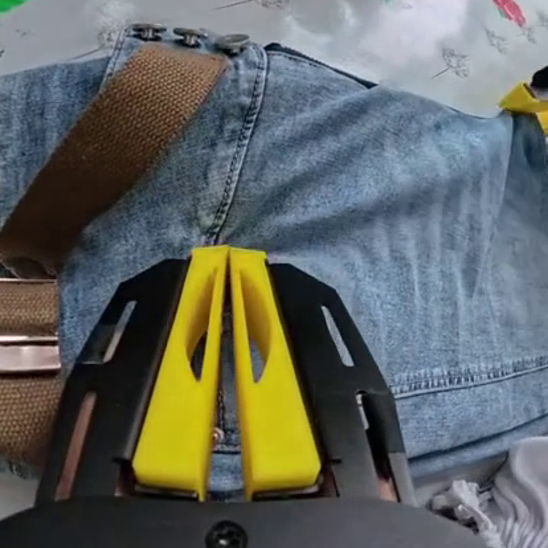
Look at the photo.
[request] How far into the scene is the brown webbing belt at 85,188, counting from the camera? Answer in a sentence.
[reply] From the viewpoint of this photo, the brown webbing belt at 85,188 is 0.136 m away.
[request] Pick the farther one: the spot at pixel 213,168 or the spot at pixel 399,130. Answer in a sentence.
[reply] Looking at the spot at pixel 213,168 and the spot at pixel 399,130, the one further back is the spot at pixel 399,130.
[request] How far off is the flowered bed at 32,0 from whoever took this picture? Answer in a sentence.
[reply] In this image, the depth of the flowered bed at 32,0 is roughly 0.173 m.
[request] Tell me how far into the scene the spot at pixel 365,196 sits, measured from the camera. Answer in a sentence.
[reply] The spot at pixel 365,196 sits 0.198 m from the camera.
[request] Checking: how far is the brown webbing belt at 85,188 from the spot at pixel 399,130? Answer in a sentence.
[reply] The estimated distance from the spot at pixel 399,130 to the brown webbing belt at 85,188 is 0.177 m.
[request] I'd like the distance from the camera to the spot at pixel 72,93. Answer in a sentence.
[reply] The spot at pixel 72,93 is at a depth of 0.152 m.
